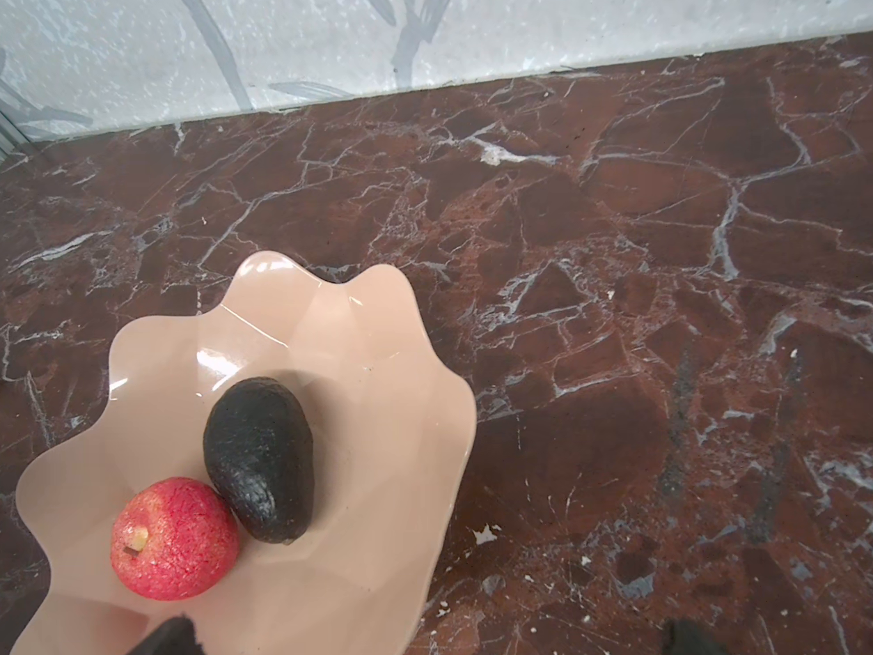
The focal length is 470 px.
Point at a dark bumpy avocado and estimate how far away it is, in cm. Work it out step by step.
Pixel: (255, 436)
Opposite edges: (204, 462), (313, 458)
Apparent span = sqrt((313 - 204)^2 + (462 - 458)^2) = 109 px
Real span: about 5.7 cm
Depth = focal length * real span / apparent span = 470 * 5.7 / 109 = 24.6 cm
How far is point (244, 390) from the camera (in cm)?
26.9
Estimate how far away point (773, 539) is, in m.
0.22
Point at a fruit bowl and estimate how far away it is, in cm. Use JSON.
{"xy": [307, 622], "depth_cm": 23.7}
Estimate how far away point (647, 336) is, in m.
0.29
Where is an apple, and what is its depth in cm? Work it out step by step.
Pixel: (177, 535)
Opposite edges: (135, 495), (210, 587)
Apparent span = sqrt((210 - 135)^2 + (587 - 495)^2) = 119 px
Real span: about 5.8 cm
Depth = focal length * real span / apparent span = 470 * 5.8 / 119 = 22.9 cm
